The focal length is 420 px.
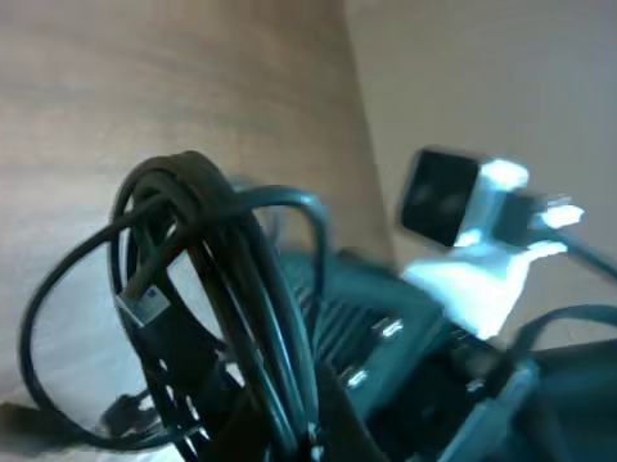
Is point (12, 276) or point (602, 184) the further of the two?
point (602, 184)

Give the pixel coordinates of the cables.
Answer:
[202, 262]

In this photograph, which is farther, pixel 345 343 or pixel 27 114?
pixel 27 114

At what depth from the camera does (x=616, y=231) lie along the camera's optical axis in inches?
28.75

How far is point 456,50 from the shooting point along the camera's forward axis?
2.597 ft

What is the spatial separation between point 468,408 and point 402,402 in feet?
0.078

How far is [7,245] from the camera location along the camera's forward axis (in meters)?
0.257

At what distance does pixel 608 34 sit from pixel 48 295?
86.8cm

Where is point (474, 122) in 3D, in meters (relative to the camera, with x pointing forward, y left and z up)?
(0.800, -0.318, 0.208)

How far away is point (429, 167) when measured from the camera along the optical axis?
0.189 meters

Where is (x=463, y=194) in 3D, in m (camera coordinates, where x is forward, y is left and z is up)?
(0.174, -0.064, 0.015)

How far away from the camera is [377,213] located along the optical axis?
33.27 inches

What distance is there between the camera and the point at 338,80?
30.65 inches

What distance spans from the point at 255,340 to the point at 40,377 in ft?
0.852

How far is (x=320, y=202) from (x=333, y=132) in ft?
0.504

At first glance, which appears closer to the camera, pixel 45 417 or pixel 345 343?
pixel 345 343

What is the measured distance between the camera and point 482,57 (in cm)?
77.5

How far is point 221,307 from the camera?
0.075 m
